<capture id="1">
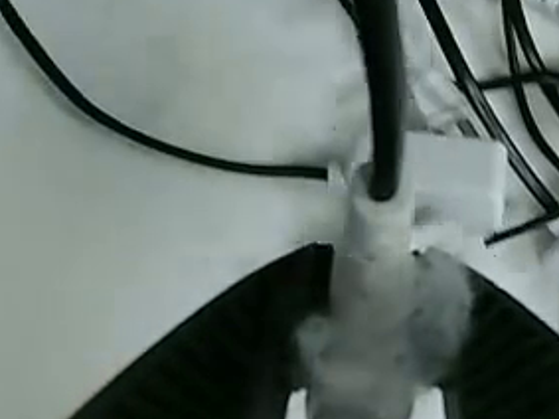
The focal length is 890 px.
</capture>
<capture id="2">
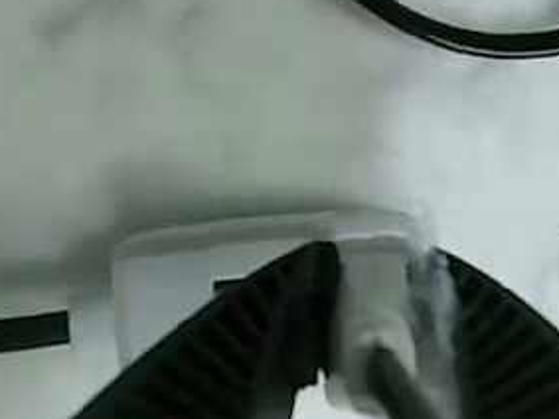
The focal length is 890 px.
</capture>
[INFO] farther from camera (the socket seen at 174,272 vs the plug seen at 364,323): The socket.
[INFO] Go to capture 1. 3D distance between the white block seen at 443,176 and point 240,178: 6.7 cm.
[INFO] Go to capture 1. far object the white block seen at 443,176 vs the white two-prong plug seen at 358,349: The white block.
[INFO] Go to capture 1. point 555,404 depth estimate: 10.0 cm.
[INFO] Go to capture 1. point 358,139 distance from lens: 30.4 cm.
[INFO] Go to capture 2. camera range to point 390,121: 15.7 cm.
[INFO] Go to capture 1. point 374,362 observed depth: 12.0 cm.
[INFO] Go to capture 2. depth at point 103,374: 16.0 cm.
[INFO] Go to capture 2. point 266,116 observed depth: 15.6 cm.
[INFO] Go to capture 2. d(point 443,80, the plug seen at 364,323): 5.7 cm.
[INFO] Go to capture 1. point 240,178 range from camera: 29.6 cm.
